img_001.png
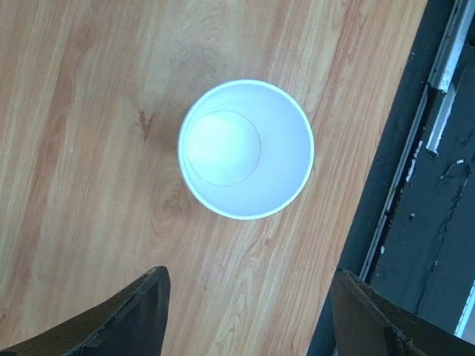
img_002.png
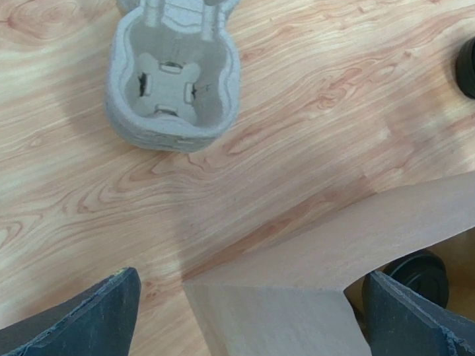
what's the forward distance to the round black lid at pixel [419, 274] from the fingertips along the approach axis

12.5cm.

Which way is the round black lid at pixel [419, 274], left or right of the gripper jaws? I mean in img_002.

Right.

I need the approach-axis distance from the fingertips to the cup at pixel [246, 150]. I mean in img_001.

20.0cm.

